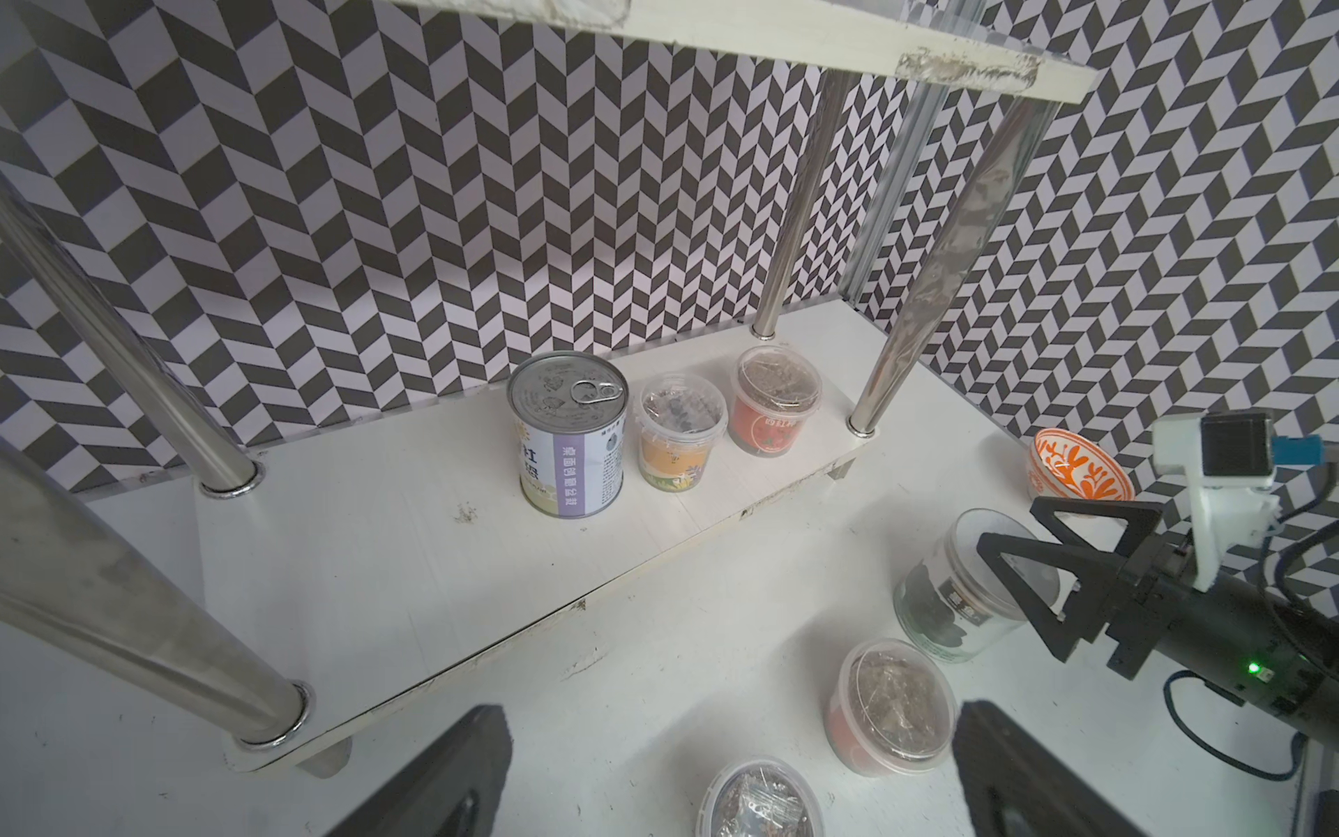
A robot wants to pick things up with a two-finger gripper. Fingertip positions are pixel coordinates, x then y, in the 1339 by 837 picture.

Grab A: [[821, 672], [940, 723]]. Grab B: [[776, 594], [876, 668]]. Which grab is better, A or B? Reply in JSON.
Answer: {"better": "A", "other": "finger_hits_object"}

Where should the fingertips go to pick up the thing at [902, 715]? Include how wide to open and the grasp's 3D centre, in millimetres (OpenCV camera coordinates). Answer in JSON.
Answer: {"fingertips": [[840, 649], [923, 785]], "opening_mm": 90, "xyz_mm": [118, 174, 331]}

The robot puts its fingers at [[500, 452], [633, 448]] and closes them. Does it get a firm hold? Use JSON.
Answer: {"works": true}

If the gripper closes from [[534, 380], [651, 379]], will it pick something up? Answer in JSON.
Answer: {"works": false, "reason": "slips"}

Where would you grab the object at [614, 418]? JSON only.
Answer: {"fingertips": [[498, 423], [634, 428]]}

